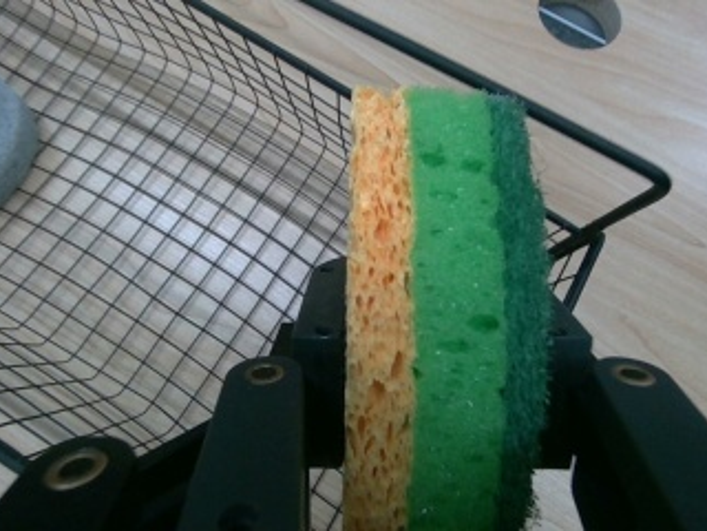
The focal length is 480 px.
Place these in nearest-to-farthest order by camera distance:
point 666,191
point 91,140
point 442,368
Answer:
1. point 442,368
2. point 666,191
3. point 91,140

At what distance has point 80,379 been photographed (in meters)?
0.207

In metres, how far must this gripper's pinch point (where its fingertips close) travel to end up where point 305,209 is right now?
0.131

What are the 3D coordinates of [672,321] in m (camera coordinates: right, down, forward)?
(0.154, 0.027, 0.223)

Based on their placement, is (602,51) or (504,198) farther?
(602,51)

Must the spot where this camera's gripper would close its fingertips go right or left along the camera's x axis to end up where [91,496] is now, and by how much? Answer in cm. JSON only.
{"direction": "left", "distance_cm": 4.3}

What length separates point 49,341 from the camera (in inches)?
8.35

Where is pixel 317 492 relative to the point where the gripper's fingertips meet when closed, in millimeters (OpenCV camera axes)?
(-29, 87, 87)

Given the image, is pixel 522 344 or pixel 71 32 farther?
pixel 71 32

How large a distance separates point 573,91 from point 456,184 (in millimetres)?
237

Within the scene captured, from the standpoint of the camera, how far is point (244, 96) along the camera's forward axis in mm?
238

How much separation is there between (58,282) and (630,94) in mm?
305

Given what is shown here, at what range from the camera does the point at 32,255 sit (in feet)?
0.731

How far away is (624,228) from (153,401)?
0.236m

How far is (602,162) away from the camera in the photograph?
0.246 meters

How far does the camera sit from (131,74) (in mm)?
250

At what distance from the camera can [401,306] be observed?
0.200 ft

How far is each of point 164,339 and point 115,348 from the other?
21 mm

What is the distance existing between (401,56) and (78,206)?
17.9cm

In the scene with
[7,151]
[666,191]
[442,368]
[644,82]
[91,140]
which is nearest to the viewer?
[442,368]

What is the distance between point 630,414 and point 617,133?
0.236m

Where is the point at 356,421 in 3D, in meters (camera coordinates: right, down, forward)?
(0.001, 0.020, 0.063)

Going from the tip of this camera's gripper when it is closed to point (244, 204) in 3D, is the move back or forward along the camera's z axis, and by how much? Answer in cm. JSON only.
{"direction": "forward", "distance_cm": 12.0}

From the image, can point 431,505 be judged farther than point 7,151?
No

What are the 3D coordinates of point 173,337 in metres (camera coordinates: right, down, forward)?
(-0.078, 0.032, 0.214)

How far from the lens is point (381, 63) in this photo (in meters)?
0.258

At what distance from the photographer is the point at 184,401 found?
0.680ft
